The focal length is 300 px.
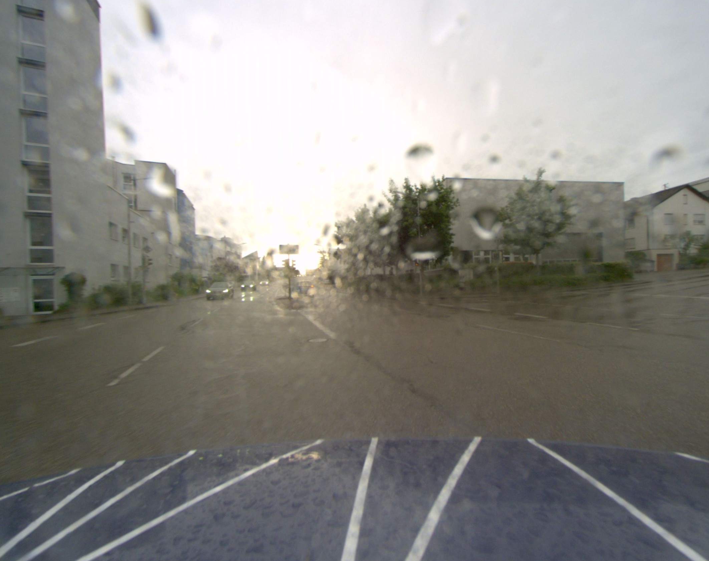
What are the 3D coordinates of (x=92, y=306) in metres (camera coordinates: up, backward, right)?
(-1.47, -18.09, -14.46)

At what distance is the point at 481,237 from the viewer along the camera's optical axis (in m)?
32.8

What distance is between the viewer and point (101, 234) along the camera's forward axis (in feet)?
73.9

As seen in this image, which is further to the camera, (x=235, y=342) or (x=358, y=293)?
(x=358, y=293)

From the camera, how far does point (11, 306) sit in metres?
17.6

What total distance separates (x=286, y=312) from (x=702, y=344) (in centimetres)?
1530

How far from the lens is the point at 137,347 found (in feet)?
27.1

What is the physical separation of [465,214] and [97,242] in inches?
1254

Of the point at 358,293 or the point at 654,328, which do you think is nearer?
the point at 654,328

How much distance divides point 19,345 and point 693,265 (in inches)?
2142

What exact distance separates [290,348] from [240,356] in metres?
1.20

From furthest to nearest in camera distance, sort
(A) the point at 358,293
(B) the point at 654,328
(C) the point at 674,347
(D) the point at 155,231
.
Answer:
(D) the point at 155,231 > (A) the point at 358,293 > (B) the point at 654,328 > (C) the point at 674,347

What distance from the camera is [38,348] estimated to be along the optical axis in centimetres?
862

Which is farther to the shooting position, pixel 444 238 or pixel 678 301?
pixel 444 238

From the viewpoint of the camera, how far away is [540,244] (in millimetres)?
23252

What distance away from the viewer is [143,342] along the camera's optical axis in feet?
29.6

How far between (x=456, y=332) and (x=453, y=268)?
22.3 metres

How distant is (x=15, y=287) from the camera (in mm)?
17663

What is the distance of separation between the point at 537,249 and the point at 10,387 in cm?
2717

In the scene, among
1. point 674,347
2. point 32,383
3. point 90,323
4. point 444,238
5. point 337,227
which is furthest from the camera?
point 337,227

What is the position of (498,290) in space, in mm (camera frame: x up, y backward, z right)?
(-745, -22037, 10880)

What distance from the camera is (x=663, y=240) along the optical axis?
36.4 m

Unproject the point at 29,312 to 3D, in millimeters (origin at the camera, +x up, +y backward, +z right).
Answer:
(-1782, -17837, -17495)
